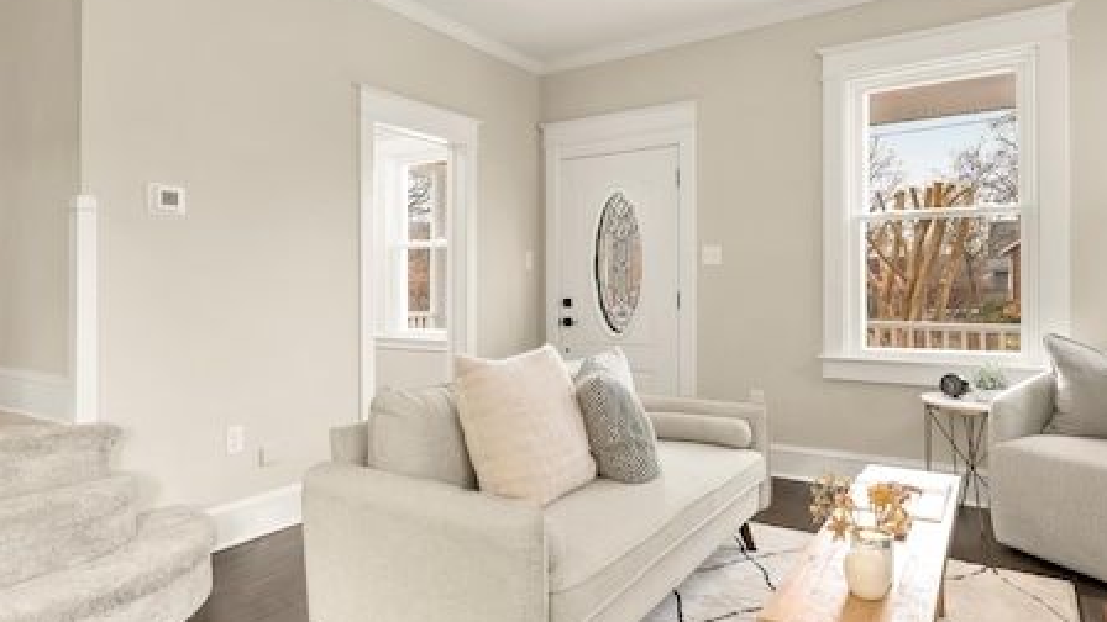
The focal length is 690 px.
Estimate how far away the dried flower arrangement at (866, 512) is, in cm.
171.1
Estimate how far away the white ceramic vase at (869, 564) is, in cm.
159.8
